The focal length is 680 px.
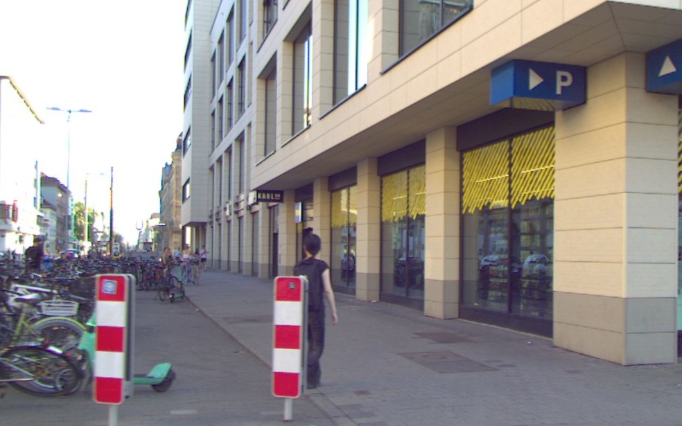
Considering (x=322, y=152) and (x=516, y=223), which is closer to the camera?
(x=322, y=152)

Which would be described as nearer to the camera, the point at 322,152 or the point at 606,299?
the point at 606,299

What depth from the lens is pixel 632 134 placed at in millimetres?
8753

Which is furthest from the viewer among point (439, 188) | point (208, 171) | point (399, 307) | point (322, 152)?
point (208, 171)

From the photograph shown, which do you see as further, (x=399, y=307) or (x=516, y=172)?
(x=399, y=307)

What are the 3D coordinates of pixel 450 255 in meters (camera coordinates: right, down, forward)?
(2.19, 0.83, 13.76)

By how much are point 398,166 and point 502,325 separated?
6.05m

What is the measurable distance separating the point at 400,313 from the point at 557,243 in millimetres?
4822

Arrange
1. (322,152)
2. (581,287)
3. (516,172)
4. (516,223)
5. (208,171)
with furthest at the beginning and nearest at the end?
(208,171), (516,223), (322,152), (516,172), (581,287)

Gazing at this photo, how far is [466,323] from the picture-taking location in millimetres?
12141

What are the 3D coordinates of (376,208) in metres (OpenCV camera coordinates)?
(0.95, -0.11, 18.25)

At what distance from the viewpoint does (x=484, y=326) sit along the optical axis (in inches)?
457

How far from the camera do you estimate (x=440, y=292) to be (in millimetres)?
13615

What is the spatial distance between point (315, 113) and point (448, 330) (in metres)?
8.04

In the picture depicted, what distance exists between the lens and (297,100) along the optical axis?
22832 mm

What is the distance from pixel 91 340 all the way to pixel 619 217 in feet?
21.2

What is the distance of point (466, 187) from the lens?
13.7 m

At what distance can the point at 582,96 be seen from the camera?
9.45 meters

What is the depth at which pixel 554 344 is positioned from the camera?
967 centimetres

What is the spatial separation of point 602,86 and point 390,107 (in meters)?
4.37

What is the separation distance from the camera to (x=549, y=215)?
992cm

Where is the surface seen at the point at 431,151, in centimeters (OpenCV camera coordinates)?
(186, -121, 1420)

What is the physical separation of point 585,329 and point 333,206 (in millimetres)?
14124
